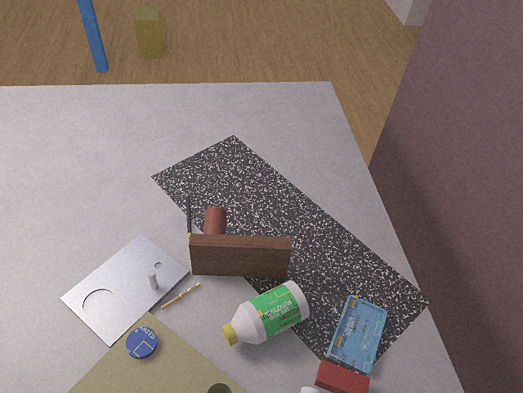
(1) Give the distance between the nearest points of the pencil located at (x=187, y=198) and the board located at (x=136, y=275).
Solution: 4.7 cm
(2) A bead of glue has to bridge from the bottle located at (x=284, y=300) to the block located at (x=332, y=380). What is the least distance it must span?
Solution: 6.0 cm
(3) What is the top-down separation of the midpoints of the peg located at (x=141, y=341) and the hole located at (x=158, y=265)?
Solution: 13.8 cm
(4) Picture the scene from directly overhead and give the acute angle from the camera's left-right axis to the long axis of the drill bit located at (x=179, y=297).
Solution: 39°
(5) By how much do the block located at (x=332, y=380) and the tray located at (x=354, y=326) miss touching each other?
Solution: 0.9 cm
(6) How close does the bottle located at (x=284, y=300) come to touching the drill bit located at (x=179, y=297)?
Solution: 8.4 cm
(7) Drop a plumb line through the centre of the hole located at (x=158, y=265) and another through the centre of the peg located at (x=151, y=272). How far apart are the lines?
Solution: 3.8 cm
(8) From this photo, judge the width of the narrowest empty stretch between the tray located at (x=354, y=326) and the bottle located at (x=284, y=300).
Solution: 4.7 cm
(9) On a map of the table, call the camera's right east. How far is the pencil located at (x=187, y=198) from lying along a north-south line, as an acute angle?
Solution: 15°
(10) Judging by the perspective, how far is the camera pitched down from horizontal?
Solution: 49°
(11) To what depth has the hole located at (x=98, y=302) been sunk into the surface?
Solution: 0.4 cm
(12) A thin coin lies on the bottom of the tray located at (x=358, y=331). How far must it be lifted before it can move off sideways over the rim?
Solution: 0.8 cm
